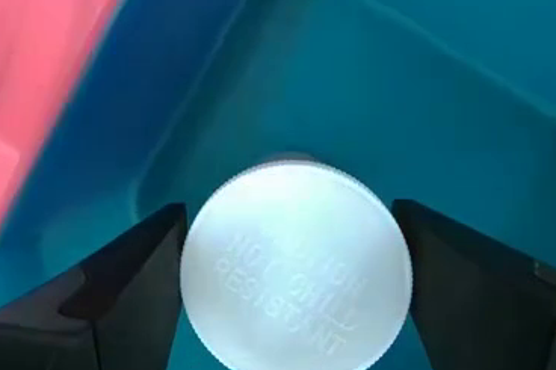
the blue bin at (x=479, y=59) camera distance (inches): 6
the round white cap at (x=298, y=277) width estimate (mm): 42
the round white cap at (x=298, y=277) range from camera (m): 0.09
